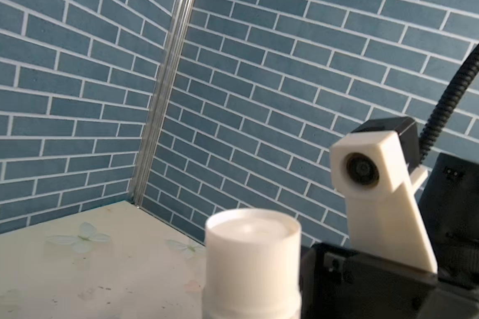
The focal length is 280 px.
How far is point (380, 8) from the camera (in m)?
0.60
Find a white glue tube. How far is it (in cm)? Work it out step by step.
Position in the image: (252, 291)
Endpoints: (202, 302), (300, 302)
Apparent size = 300 - 202 = 98 px
Physical size: about 2.3 cm
Distance = focal length * physical size / apparent size = 280 * 2.3 / 98 = 6.6 cm
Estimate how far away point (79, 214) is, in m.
0.66
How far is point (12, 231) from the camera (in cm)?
56.6
